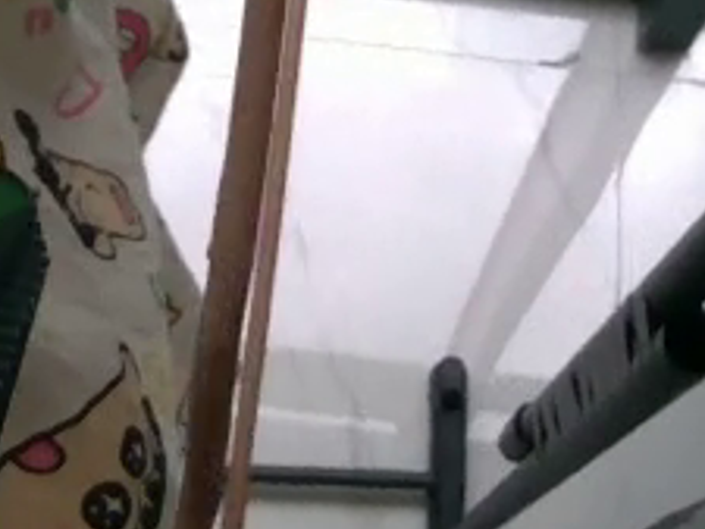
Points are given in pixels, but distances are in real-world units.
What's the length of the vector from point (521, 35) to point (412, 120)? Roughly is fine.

Roughly 0.2 m.

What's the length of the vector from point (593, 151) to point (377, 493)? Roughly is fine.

Roughly 0.5 m.

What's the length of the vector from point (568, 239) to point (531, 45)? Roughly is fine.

Roughly 0.3 m.

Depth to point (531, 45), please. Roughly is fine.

Roughly 1.3 m.

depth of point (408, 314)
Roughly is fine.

Roughly 1.1 m.

